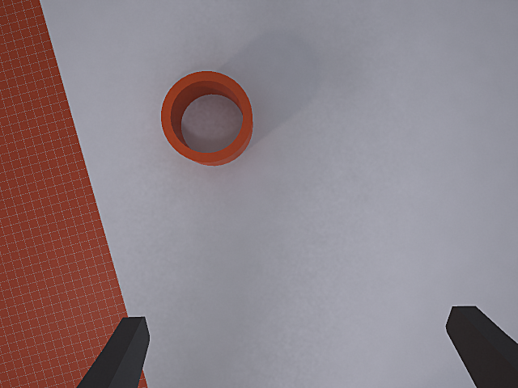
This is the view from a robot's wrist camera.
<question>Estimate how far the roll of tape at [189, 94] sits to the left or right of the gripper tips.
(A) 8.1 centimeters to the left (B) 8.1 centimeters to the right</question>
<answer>A</answer>
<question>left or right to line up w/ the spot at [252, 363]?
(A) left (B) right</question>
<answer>A</answer>
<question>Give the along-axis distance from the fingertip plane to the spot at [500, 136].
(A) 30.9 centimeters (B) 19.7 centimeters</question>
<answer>A</answer>
